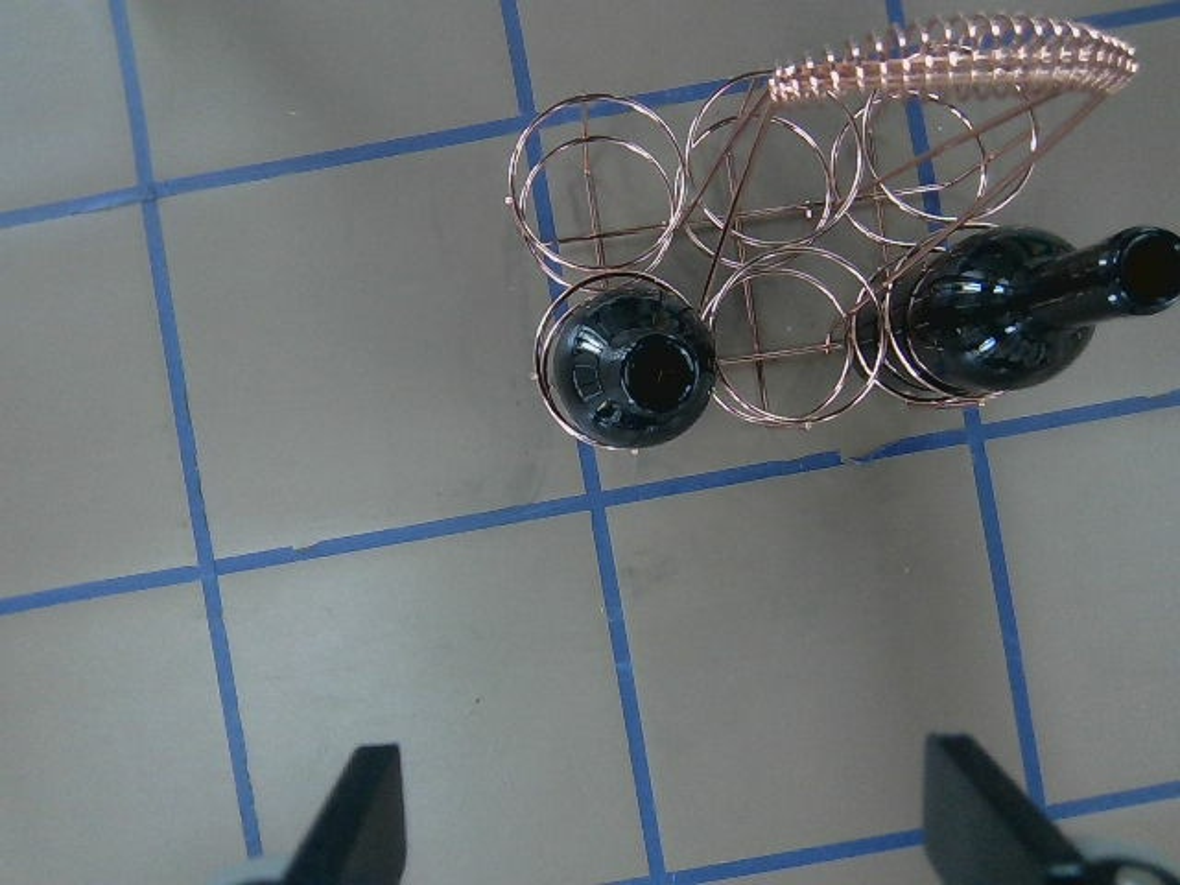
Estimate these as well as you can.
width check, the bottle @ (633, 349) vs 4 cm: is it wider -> Yes
